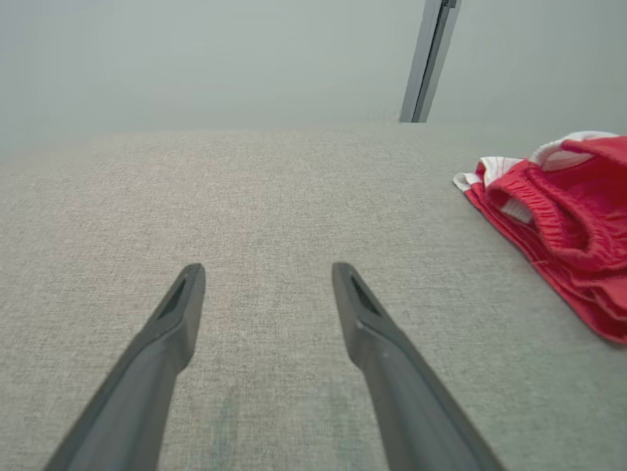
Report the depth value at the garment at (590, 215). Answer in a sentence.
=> The picture puts the garment at (590, 215) at a depth of 19.2 cm.
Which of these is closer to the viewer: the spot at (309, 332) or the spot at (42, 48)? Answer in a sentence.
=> When the spot at (309, 332) and the spot at (42, 48) are compared by distance to the camera, the closer is the spot at (309, 332).
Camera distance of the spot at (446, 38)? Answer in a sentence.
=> The camera's distance to the spot at (446, 38) comes out to 59.2 cm.
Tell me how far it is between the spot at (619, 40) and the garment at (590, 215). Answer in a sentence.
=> The 3D distance between the spot at (619, 40) and the garment at (590, 215) comes to 69.3 cm.
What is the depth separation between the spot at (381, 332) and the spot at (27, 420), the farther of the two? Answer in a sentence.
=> The spot at (27, 420) sits deeper in the scene than the spot at (381, 332), by 5.1 cm.
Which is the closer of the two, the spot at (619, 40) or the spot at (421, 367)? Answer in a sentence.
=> When the spot at (619, 40) and the spot at (421, 367) are compared by distance to the camera, the closer is the spot at (421, 367).
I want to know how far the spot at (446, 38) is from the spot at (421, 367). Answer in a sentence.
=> The spot at (446, 38) and the spot at (421, 367) are 68.1 cm apart.
